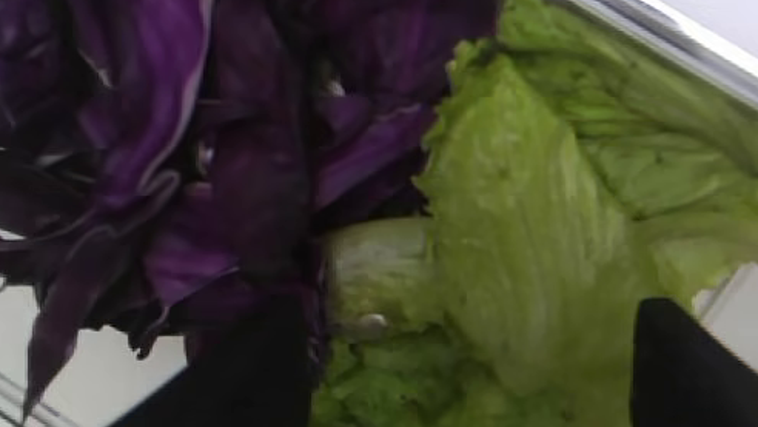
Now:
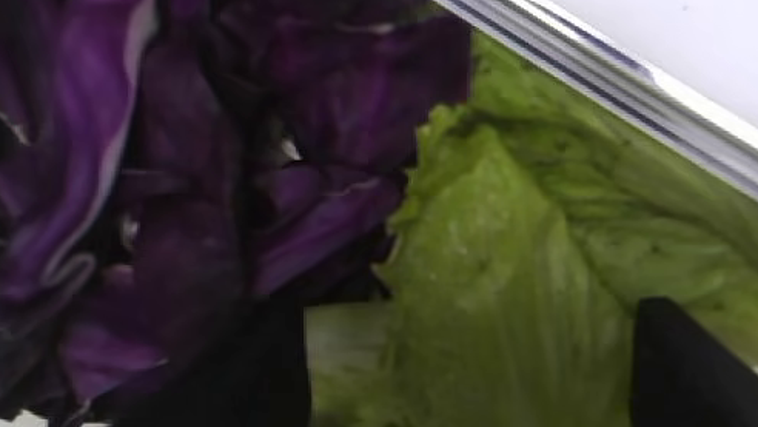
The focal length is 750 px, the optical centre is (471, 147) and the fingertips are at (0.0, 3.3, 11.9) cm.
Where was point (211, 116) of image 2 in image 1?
[276, 52]
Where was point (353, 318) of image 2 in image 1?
[397, 230]
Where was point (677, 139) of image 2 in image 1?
[680, 61]
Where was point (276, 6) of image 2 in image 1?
out of view
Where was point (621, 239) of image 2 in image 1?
[629, 153]
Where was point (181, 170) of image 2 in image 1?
[250, 99]
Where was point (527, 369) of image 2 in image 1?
[550, 260]
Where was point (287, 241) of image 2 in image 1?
[344, 157]
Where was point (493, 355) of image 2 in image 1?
[521, 248]
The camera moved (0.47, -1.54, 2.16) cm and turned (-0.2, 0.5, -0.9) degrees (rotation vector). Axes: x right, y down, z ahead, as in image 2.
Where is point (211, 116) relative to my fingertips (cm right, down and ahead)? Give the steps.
Match in image 1: (276, 52)
Lens distortion: small
Corrected for the turn = (276, 52) rotated by (0.2, -0.5, 0.9) degrees = (270, 46)
Shift in y = 46 - 116 = -70 px
Pixels from centre = 46 - 147 = -101 px
Depth = (focal length · move down - pixels from centre · move ahead) / shift = (750 · (-1.54) - (-101) · 2.16) / (-70) = (-1155 - (-218.16)) / (-70) = -936.84 / (-70) = 13.4 cm
Right of the camera = (x - centre x) · depth / focal length = (211 - 471) · 13.4 / 750 = -4.6 cm
Down from the camera = (y - centre y) · depth / focal length = (116 - 147) · 13.4 / 750 = -0.6 cm
From the fingertips = (right, down, depth) - fingertips = (-4.6, -0.6, 13.4) - (0.0, 3.3, 11.9) = (-4.6, -3.9, 1.5) cm
Between the fingers? no
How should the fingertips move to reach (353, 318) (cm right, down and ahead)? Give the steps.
Match in image 1: (397, 230)
Lens distortion: small
Corrected for the turn = (397, 230) rotated by (0.2, -0.5, 0.9) degrees = (389, 226)
Shift in y = 226 - 318 = -92 px
Pixels from centre = 226 - 147 = 79 px
Depth = (focal length · move down - pixels from centre · move ahead) / shift = (750 · (-1.54) - 79 · 2.16) / (-92) = (-1155 - 170.64) / (-92) = -1325.64 / (-92) = 14.4 cm
Right of the camera = (x - centre x) · depth / focal length = (353 - 471) · 14.4 / 750 = -2.3 cm
Down from the camera = (y - centre y) · depth / focal length = (318 - 147) · 14.4 / 750 = 3.3 cm
From the fingertips = (right, down, depth) - fingertips = (-2.3, 3.3, 14.4) - (0.0, 3.3, 11.9) = (-2.3, 0.0, 2.5) cm
Between the fingers? no
